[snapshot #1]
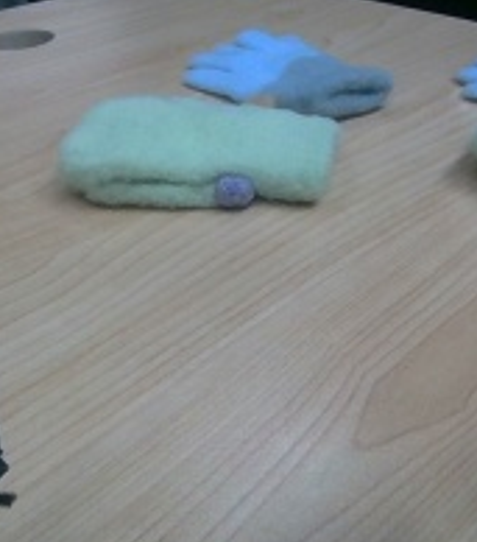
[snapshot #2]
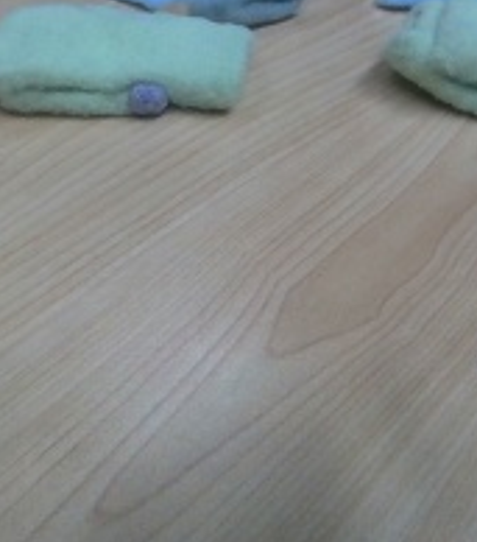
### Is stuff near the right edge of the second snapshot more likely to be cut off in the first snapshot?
yes

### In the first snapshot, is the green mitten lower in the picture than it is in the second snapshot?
yes

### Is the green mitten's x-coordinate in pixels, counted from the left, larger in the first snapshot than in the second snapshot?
yes

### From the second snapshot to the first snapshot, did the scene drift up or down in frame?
down

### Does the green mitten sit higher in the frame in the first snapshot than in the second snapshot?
no

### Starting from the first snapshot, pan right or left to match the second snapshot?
right

